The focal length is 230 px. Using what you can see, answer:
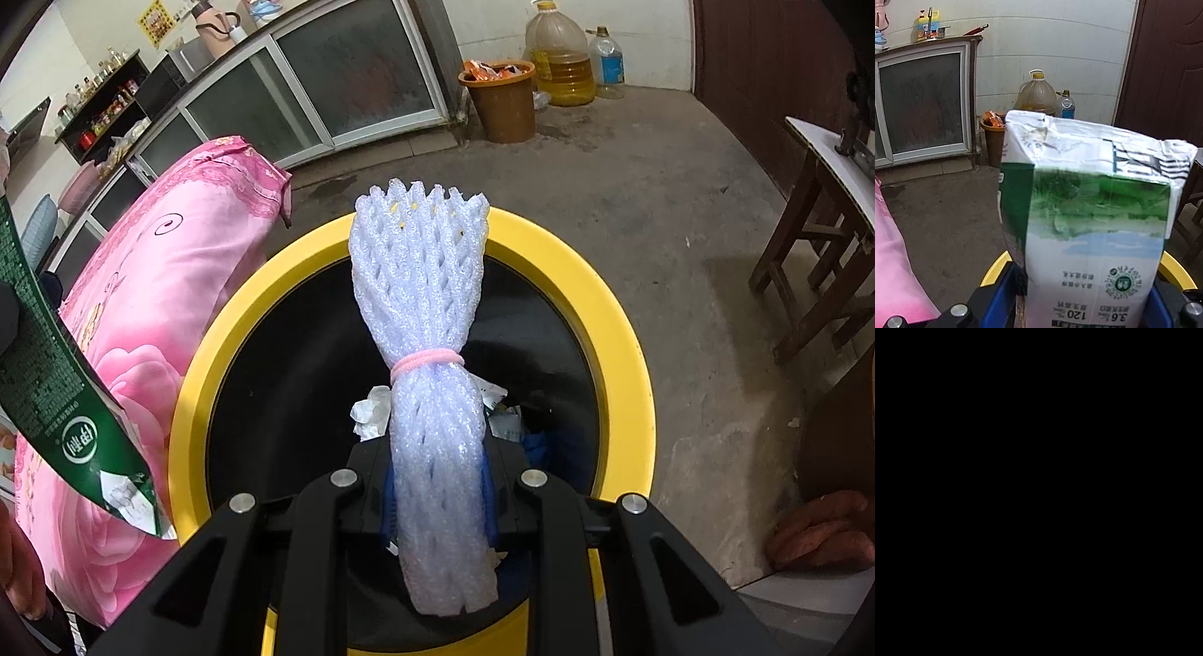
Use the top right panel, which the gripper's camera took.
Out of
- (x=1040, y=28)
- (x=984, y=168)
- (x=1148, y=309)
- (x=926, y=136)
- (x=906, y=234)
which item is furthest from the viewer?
(x=1040, y=28)

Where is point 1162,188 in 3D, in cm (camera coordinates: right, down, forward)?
(4.6, 0.8, 7.8)

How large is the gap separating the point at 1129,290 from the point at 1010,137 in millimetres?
80

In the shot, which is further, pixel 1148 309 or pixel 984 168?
pixel 984 168

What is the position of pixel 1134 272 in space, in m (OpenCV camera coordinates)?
(0.037, 0.042, 0.078)

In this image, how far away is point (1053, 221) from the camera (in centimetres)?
8.5

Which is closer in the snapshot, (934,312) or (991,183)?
(934,312)

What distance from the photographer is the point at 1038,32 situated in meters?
1.498

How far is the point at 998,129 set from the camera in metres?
1.206

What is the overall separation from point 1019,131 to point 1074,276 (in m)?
0.063

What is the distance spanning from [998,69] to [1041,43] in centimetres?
35.2

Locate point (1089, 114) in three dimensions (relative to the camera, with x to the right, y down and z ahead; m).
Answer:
(0.416, -0.436, 1.939)

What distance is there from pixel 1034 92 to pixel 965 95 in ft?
1.938

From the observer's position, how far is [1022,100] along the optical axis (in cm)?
161.8

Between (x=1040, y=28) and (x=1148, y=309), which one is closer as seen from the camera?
(x=1148, y=309)

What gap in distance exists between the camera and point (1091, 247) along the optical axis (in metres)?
0.082

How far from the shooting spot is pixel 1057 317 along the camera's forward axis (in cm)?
8.4

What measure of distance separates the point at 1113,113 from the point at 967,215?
1554 mm

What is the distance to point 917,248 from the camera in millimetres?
824

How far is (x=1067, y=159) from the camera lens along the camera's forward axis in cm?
8.7

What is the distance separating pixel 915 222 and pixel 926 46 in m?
0.814

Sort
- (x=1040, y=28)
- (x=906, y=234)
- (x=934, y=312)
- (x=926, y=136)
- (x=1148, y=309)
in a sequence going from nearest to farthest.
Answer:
(x=1148, y=309) → (x=934, y=312) → (x=906, y=234) → (x=926, y=136) → (x=1040, y=28)

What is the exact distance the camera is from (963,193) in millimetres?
1138
